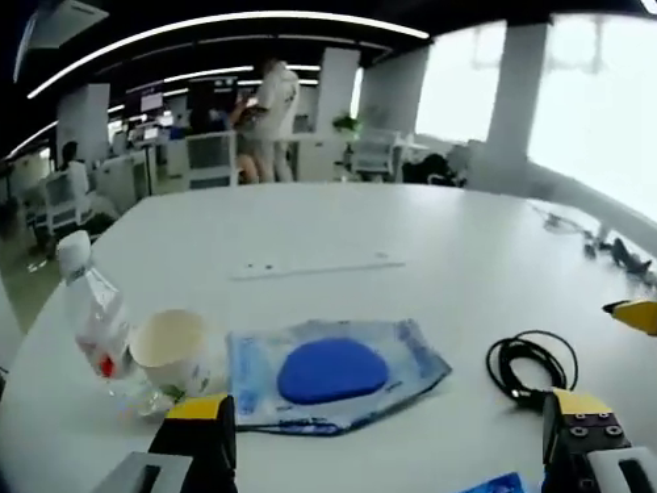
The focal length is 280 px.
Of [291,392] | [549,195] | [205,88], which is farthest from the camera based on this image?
[205,88]

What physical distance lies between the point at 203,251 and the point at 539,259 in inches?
29.41

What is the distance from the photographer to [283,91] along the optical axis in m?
2.17

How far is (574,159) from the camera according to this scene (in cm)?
161.2

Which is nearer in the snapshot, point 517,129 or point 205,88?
point 517,129

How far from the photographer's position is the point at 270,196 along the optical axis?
82.3 centimetres

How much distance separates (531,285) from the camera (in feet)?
1.39

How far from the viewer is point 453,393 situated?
234mm

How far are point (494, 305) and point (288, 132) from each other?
247.4 centimetres

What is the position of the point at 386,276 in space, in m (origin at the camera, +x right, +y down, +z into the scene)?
(0.094, 0.048, 0.438)

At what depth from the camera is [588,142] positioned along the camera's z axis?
1.44 metres

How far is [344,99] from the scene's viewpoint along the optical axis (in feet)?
16.65

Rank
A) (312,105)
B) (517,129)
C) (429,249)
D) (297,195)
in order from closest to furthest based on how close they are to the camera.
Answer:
(429,249) → (297,195) → (517,129) → (312,105)

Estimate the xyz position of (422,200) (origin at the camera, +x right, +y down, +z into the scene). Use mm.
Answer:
(303, -156, 872)

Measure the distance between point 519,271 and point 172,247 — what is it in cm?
71.7

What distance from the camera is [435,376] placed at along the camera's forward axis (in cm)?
23.5

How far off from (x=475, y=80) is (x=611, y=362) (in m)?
3.66

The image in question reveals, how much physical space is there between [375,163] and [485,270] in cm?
295.0

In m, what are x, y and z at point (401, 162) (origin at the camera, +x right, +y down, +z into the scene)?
(0.771, -0.942, 2.907)

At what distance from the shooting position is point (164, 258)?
1.576 ft

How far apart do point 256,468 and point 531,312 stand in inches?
17.24

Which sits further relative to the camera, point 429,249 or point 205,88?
point 205,88
